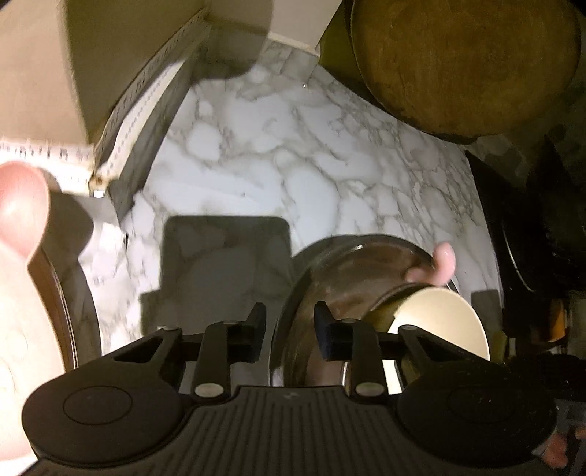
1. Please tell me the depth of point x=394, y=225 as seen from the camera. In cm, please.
28.8
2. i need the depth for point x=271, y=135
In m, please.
0.269
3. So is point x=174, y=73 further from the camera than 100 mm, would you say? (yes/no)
yes
